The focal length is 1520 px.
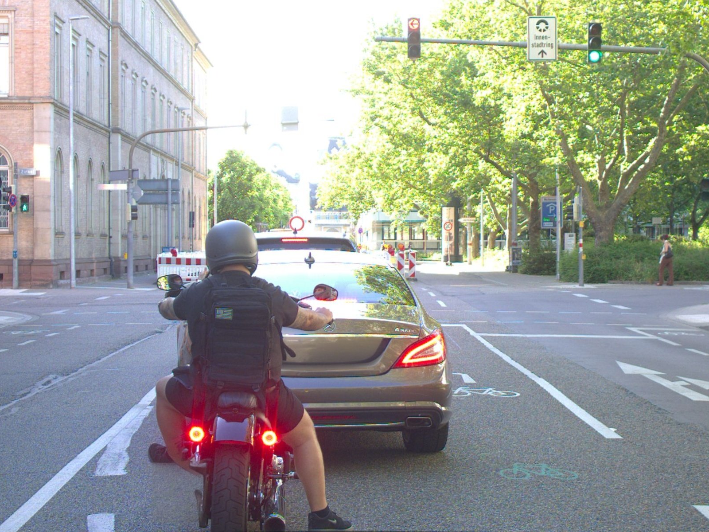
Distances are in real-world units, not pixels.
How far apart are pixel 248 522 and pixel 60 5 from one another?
43422 mm

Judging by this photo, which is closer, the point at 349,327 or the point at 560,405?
the point at 349,327

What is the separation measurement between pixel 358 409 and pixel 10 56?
4117cm

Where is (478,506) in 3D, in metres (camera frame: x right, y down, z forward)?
(0.71, 1.37, 8.74)

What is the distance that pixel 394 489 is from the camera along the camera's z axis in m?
9.31

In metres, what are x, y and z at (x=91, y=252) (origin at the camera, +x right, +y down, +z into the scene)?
(-9.26, -0.45, 53.51)

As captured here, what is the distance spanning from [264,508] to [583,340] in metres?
17.5

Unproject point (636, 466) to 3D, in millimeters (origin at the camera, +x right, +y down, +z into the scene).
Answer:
(1937, 1365, 10420)

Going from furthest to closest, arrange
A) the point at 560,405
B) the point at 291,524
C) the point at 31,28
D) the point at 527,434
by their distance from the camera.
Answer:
the point at 31,28 > the point at 560,405 > the point at 527,434 > the point at 291,524

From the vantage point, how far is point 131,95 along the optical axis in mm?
60679

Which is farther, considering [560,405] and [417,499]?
[560,405]

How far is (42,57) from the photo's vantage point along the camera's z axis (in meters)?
48.3

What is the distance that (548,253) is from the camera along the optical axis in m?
71.5

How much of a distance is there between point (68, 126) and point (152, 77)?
19.0 meters

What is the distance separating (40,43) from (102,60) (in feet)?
27.5

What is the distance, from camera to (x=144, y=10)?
64530mm

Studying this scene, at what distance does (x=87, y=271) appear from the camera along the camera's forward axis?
48.7 metres

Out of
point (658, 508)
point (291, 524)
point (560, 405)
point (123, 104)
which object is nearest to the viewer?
point (291, 524)

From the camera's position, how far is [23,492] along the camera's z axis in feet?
31.0

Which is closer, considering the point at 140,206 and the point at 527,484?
the point at 527,484

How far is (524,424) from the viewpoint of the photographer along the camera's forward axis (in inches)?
498

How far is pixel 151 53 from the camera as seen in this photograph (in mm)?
67366

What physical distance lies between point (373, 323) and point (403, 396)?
0.53 m
